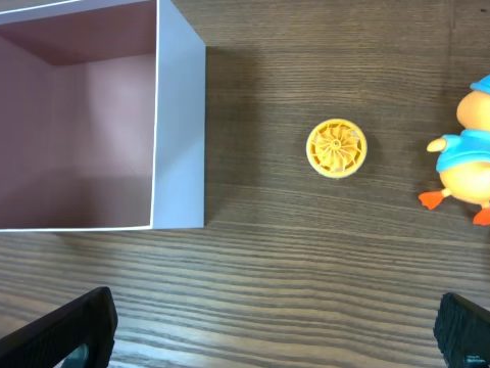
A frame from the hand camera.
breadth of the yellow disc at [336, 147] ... 5.1 centimetres.
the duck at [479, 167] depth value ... 24.1 centimetres.
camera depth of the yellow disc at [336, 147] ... 28.4 centimetres.
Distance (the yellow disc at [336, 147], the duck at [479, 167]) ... 10.8 centimetres.
